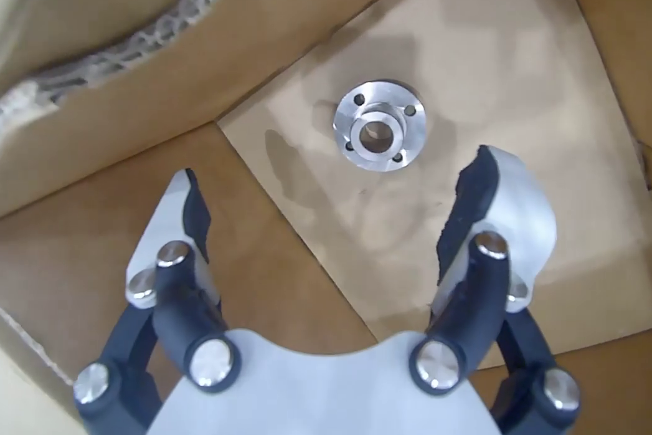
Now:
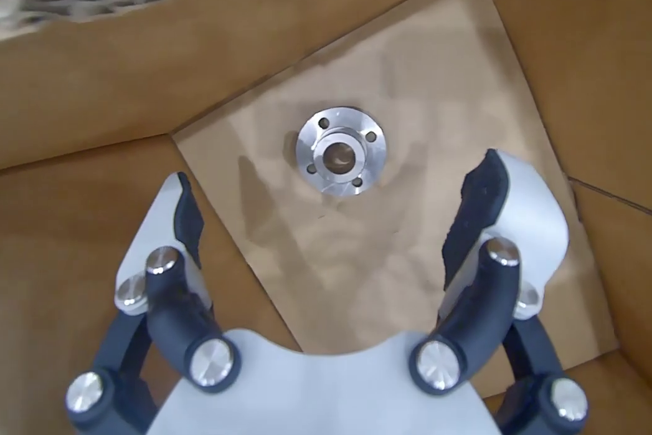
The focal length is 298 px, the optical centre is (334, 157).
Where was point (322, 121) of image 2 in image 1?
[358, 98]
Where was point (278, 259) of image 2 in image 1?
[325, 231]
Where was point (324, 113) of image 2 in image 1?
[360, 88]
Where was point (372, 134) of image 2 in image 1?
[410, 108]
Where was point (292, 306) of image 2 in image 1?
[342, 272]
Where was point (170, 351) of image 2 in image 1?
on the gripper
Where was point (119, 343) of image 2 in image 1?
on the gripper
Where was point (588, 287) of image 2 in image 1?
out of view
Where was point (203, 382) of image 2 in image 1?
on the gripper
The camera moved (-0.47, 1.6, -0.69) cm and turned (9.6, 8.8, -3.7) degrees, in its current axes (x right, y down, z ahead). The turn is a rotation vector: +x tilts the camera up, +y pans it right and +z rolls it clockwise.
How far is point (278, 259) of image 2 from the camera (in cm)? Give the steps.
Match in image 1: (325, 231)
Lens distortion: small
Corrected for the turn = (325, 231) rotated by (-9.6, -8.8, 3.7) degrees = (270, 287)
Parallax in y = 287 - 259 = 28 px
Pixels from centre = 287 - 157 = 130 px
Depth = (focal length * move down - pixels from centre * move ahead) / parallax = (298 * 1.6 - 130 * (-0.69)) / 28 = (476.8 - (-89.7)) / 28 = 566.5 / 28 = 20.2 cm
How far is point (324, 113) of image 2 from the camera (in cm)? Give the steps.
Match in image 1: (360, 88)
Lens distortion: small
Corrected for the turn = (360, 88) rotated by (-9.6, -8.8, 3.7) degrees = (317, 140)
Parallax in y = 140 - 113 = 27 px
Pixels from centre = 140 - 157 = -17 px
Depth = (focal length * move down - pixels from centre * move ahead) / parallax = (298 * 1.6 - (-17) * (-0.69)) / 27 = (476.8 - 11.73) / 27 = 465.07 / 27 = 17.2 cm
